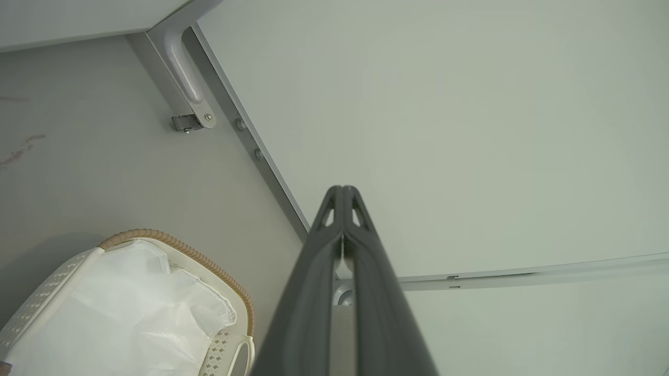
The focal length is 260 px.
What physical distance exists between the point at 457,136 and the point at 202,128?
592 millimetres

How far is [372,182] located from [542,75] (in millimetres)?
410

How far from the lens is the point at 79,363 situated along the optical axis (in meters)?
0.284

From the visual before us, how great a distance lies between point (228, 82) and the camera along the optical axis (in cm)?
61.7

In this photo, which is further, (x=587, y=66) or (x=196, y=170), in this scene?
(x=196, y=170)

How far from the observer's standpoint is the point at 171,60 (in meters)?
0.467

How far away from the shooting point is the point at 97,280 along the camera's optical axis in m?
0.312

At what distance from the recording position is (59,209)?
0.348 m

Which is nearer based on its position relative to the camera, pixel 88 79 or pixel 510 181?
pixel 88 79

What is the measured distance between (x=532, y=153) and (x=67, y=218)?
2.735ft

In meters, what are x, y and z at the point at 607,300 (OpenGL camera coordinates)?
(0.800, -0.357, -0.702)

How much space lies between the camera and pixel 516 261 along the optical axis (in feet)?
2.329

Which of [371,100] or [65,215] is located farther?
[371,100]

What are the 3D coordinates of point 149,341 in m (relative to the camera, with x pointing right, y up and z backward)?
(-0.281, -0.245, -0.370)

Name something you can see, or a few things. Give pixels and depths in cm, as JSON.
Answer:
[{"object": "basket", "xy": [157, 239], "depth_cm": 33.7}]

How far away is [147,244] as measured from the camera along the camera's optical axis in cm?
32.6

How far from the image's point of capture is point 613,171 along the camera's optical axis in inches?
19.59

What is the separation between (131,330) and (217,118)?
491 millimetres
